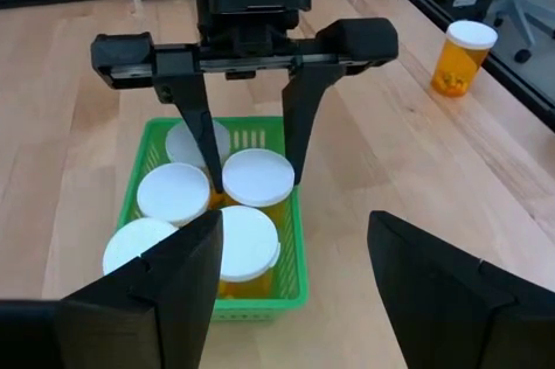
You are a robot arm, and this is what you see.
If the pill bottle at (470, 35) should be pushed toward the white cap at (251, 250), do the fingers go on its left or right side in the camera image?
right
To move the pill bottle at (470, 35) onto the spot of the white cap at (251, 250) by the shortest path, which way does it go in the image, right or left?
left
